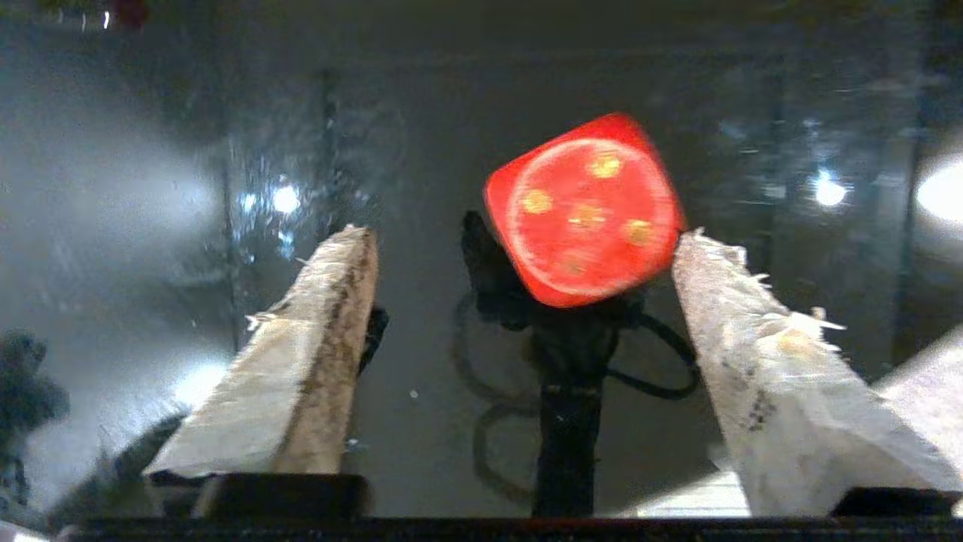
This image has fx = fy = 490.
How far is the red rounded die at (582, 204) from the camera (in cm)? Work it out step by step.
Real span ~ 5.0 cm
Endpoints: (549, 141), (626, 289)
Apparent span = sqrt((626 - 549)**2 + (289 - 141)**2) = 167 px
Distance = focal length * real span / apparent span = 490 * 5.0 / 167 = 14.7 cm
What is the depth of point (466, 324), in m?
0.206
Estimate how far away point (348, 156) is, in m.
0.207
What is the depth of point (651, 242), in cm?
14.3
